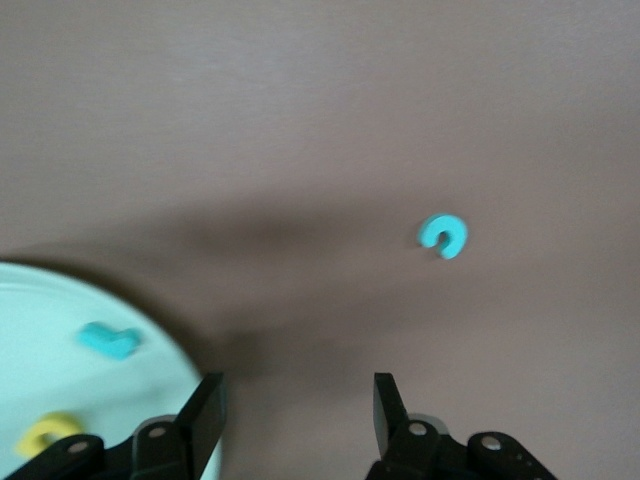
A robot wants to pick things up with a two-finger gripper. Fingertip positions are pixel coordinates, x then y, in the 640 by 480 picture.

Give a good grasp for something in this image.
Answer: [[425, 269], [458, 197]]

